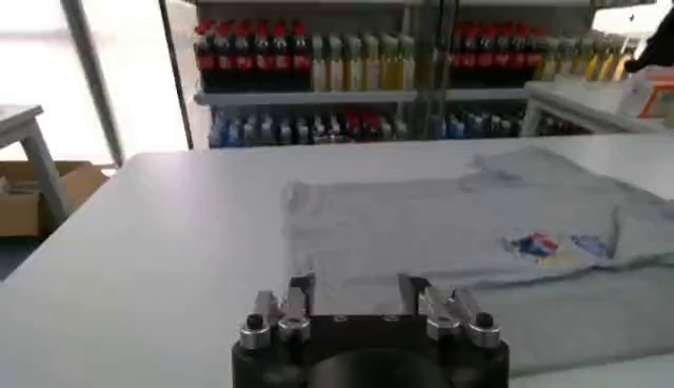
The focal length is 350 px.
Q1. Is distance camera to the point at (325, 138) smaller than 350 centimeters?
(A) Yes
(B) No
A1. (A) Yes

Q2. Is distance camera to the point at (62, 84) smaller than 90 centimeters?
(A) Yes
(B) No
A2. (B) No

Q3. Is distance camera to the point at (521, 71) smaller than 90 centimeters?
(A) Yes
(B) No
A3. (B) No

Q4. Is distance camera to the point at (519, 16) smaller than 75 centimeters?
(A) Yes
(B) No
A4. (B) No

